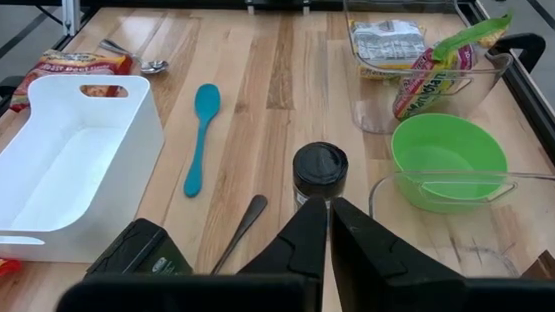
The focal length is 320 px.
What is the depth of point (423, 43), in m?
0.487
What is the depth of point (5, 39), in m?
0.605
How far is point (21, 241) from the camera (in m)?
0.264
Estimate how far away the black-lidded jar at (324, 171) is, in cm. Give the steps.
Physical size ≈ 4.2 cm
Opposite edges: (293, 175), (347, 169)
Apparent size = √((347 − 293)² + (175 − 169)²) = 54 px
Depth = focal length × physical size ÷ apparent size = 320 × 4.2 ÷ 54 = 24.9 cm
